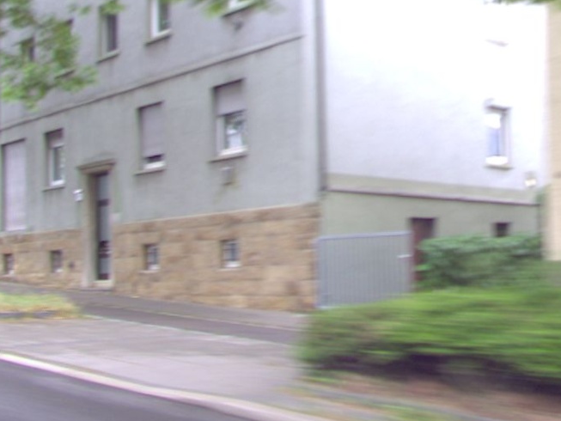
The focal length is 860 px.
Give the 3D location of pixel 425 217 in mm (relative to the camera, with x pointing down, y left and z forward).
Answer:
(161, -3268, 19193)

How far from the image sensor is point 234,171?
1919cm

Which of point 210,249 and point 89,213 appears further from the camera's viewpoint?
point 89,213

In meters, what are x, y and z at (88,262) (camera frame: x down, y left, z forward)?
(1.37, 5.02, 24.50)

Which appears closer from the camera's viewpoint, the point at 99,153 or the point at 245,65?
the point at 245,65

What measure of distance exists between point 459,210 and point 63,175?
41.3 ft

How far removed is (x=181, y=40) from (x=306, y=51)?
4664 mm

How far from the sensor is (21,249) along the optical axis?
90.7ft

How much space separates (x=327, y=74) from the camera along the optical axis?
17756 mm

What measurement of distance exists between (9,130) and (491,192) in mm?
15772

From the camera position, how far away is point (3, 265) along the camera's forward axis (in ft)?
94.8

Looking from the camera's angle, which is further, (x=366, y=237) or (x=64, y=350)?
(x=366, y=237)

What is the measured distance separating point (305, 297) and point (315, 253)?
0.85 meters

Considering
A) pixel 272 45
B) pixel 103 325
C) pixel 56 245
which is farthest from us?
pixel 56 245

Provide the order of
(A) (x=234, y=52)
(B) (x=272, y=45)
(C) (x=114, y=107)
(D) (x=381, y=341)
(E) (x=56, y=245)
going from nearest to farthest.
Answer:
(D) (x=381, y=341)
(B) (x=272, y=45)
(A) (x=234, y=52)
(C) (x=114, y=107)
(E) (x=56, y=245)

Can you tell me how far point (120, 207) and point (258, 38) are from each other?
6688 mm

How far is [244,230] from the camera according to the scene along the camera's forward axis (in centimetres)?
1872

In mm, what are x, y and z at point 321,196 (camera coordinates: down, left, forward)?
(-283, -850, 17359)

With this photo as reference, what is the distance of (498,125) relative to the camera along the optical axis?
2126 centimetres

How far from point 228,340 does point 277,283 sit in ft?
16.3

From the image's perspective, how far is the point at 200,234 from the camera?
2003cm

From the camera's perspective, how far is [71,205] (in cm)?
2531

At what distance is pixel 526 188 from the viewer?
21.7m
